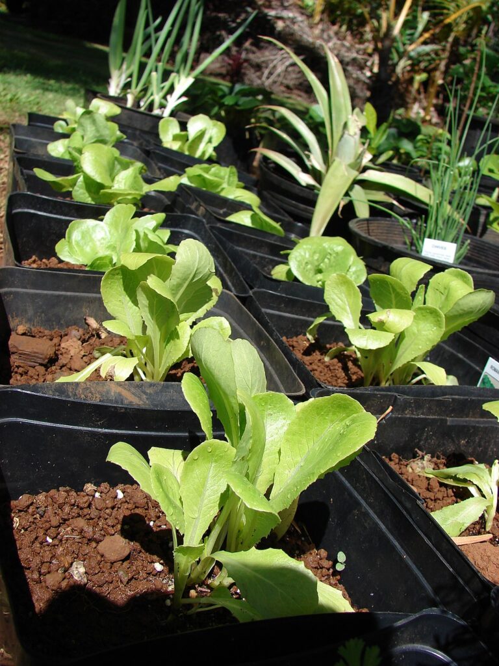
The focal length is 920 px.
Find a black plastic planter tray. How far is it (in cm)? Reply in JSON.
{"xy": [332, 331], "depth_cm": 75.3}
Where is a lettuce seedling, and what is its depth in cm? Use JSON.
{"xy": [247, 480], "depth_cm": 46.8}
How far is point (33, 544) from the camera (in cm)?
51.7
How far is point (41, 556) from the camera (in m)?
0.510
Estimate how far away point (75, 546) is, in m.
0.521
